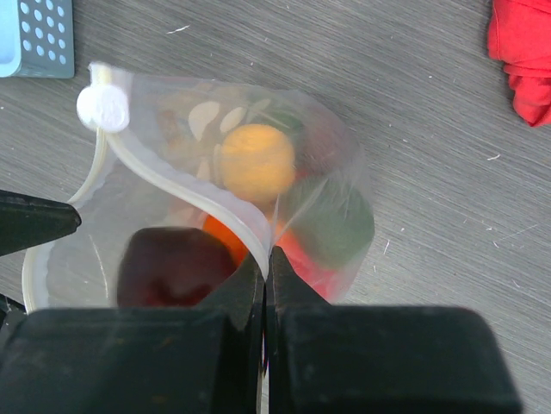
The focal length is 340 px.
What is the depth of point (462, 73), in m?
0.323
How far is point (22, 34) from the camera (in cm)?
28.2
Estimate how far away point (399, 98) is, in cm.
33.3
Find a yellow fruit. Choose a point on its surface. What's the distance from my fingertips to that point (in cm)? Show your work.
Where the fingertips would meet: at (265, 251), depth ≈ 14.9 cm
Yellow fruit: at (256, 153), depth ≈ 29.3 cm
Forward = object depth - fingertip depth = 29.3 - 14.9 = 14.4 cm
Right of the fingertips ≈ -1.0 cm
Down from the fingertips ≈ -6.8 cm
Distance = √(forward² + right² + down²) = √(14.4² + (-1.0)² + (-6.8)²) = 16.0 cm
